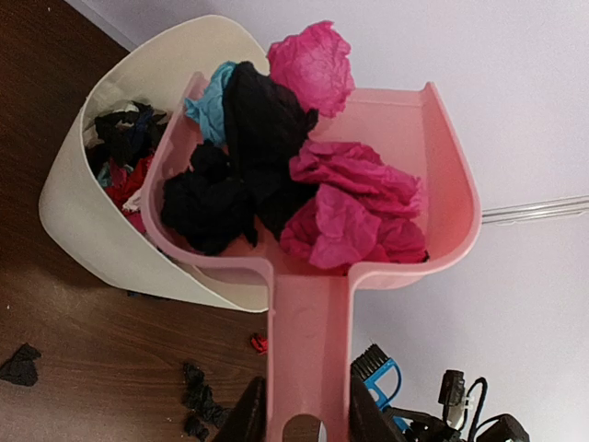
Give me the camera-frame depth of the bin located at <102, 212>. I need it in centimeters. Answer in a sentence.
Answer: From the look of it, the bin located at <102, 212> is 14.9 cm from the camera.
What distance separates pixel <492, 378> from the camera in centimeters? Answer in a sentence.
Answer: In camera coordinates, pixel <492, 378> has a depth of 57.8 cm.
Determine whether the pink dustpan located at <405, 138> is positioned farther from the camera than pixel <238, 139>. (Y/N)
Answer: Y.
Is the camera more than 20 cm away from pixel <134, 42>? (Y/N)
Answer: Y.
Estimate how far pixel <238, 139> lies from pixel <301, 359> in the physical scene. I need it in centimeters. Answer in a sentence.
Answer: The actual distance between pixel <301, 359> and pixel <238, 139> is close to 8.7 cm.
